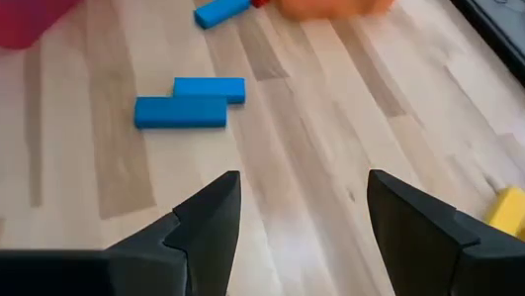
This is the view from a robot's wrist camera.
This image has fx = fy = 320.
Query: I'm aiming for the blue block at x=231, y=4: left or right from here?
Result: left
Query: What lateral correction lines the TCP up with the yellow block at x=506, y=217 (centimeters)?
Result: 22 right
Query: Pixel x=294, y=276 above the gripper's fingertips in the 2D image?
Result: No.
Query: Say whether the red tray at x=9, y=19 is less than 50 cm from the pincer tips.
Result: Yes.
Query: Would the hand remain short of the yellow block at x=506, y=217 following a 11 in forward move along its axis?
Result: No.
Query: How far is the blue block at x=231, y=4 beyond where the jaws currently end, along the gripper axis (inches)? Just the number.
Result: 14
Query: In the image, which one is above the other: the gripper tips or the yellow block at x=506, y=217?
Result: The gripper tips.
